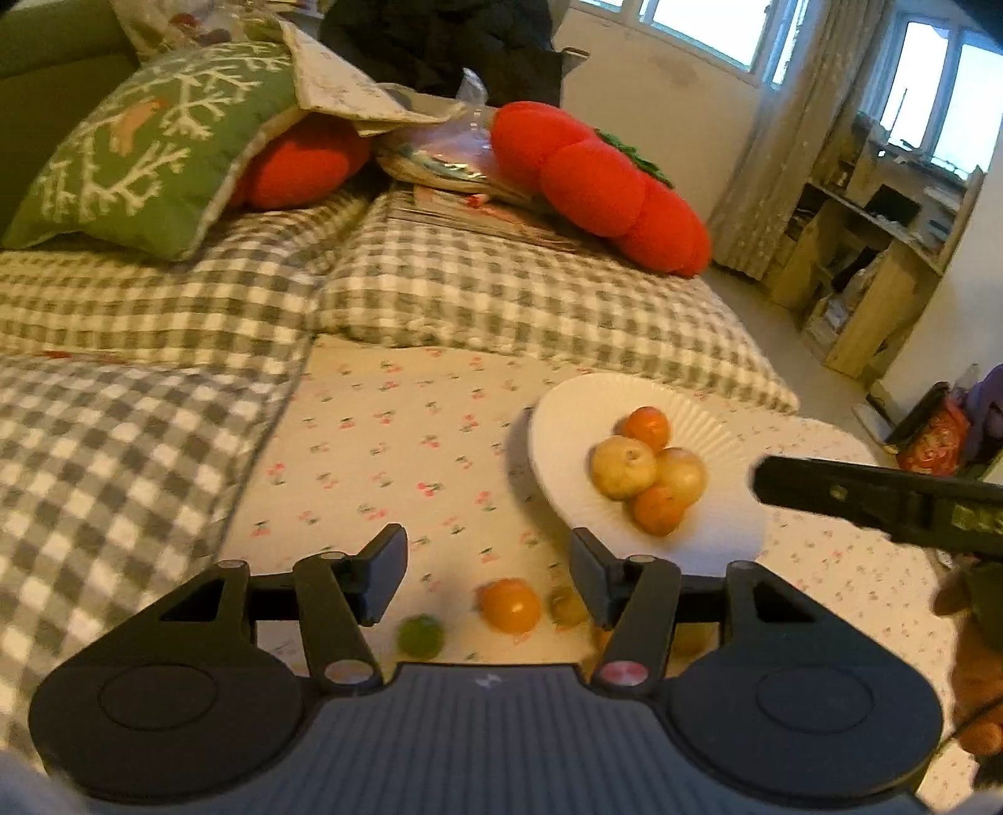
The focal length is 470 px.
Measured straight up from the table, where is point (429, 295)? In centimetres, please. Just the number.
5
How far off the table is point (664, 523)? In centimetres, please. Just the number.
3
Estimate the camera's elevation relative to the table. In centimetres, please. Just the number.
27
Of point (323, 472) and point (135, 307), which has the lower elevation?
point (323, 472)
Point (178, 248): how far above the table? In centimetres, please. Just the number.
9
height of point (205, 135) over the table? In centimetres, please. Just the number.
18
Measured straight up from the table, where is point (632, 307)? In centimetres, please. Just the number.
6
